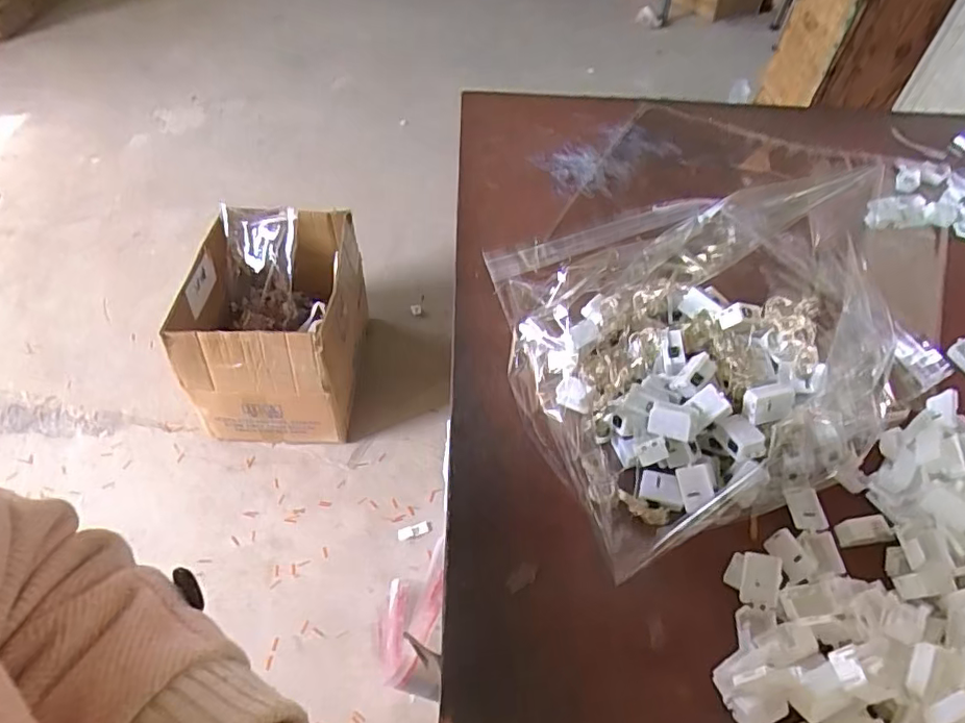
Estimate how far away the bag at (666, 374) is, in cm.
36.6
